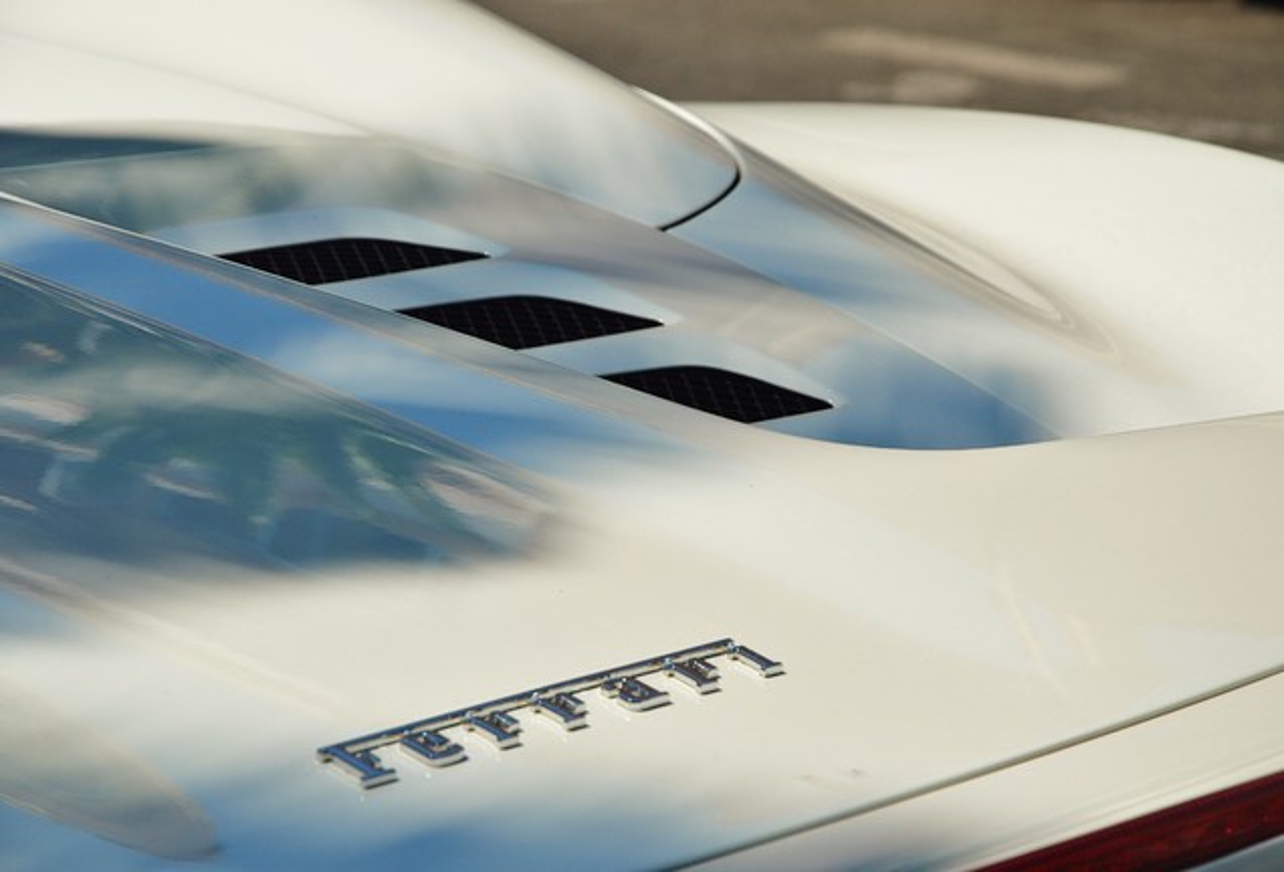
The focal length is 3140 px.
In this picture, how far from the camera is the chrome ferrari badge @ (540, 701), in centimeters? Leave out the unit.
118.1

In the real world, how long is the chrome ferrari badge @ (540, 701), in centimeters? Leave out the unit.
17.3

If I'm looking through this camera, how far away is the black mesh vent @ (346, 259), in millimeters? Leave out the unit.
1755

